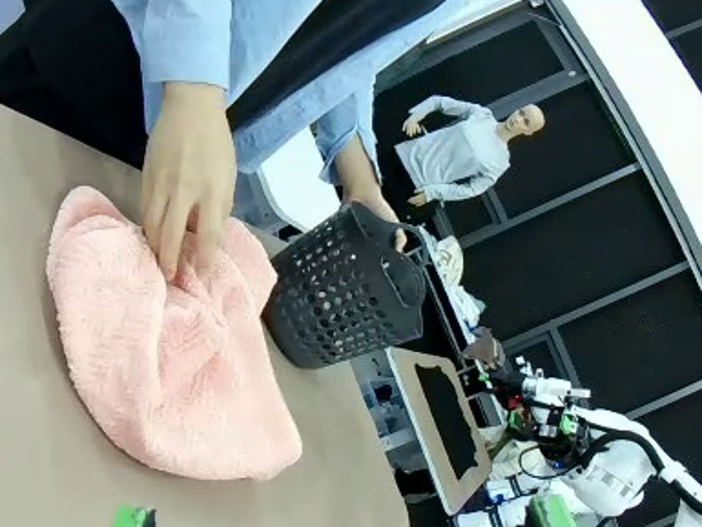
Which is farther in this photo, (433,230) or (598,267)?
(433,230)

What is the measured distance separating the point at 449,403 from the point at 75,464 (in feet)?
7.538

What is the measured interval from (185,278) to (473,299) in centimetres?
443.7

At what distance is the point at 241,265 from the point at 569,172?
4.787 m

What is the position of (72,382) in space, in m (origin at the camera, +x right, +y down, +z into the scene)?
(-0.246, 0.100, 0.541)

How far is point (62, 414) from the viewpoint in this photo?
509 millimetres

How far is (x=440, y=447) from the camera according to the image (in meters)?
2.242

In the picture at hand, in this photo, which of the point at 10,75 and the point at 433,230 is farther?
the point at 433,230

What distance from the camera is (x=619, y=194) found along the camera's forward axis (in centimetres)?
497.1

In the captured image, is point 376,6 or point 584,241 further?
point 584,241

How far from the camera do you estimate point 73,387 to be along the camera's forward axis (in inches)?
21.20

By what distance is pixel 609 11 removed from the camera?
492.5 cm

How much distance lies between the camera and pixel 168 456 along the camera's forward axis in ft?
1.893

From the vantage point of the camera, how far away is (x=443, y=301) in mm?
4782

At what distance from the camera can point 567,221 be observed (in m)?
5.098

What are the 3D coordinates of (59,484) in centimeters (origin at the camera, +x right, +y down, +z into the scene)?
(-23.1, 17.0, 46.7)

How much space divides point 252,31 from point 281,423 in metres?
0.458

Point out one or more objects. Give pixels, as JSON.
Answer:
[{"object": "towel", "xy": [168, 345]}]
